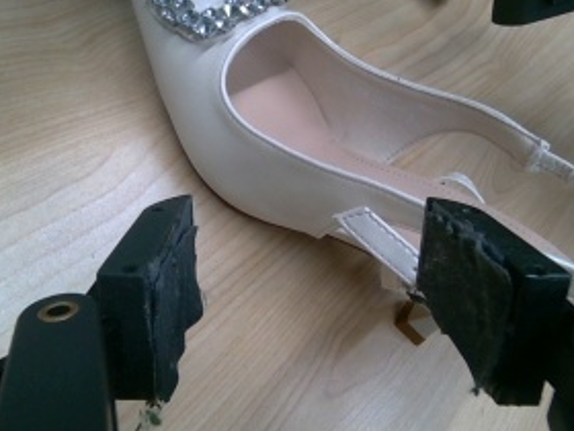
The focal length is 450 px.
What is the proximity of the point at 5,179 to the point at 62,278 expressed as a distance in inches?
1.62

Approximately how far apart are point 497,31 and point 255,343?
1.038 ft

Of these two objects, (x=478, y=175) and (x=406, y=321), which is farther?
(x=478, y=175)

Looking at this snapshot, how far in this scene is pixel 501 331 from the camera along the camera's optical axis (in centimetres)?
7.6

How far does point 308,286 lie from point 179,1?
126 mm

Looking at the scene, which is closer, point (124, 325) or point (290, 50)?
point (124, 325)

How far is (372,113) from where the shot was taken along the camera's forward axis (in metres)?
0.193

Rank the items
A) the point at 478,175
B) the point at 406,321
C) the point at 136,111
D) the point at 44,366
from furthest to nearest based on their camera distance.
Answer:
the point at 478,175, the point at 406,321, the point at 136,111, the point at 44,366

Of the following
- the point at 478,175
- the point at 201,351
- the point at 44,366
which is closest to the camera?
the point at 44,366

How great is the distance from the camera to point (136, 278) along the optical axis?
0.230 feet

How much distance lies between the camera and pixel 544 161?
0.146 m

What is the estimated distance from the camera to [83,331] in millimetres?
64

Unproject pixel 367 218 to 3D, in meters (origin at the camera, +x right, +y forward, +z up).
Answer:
(0.022, 0.123, -0.001)

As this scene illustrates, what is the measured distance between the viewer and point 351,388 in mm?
185

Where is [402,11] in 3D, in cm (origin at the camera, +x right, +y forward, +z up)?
(7.7, 30.4, 13.7)

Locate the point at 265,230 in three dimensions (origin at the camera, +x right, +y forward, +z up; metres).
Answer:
(-0.010, 0.194, -0.007)

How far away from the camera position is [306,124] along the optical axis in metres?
0.211

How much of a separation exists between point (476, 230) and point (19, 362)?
0.080m

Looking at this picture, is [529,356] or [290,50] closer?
[529,356]

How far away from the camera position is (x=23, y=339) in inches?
2.42

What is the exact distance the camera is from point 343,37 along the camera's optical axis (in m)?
0.266

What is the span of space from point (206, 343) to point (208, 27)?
0.387 ft

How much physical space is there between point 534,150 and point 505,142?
0.011 metres
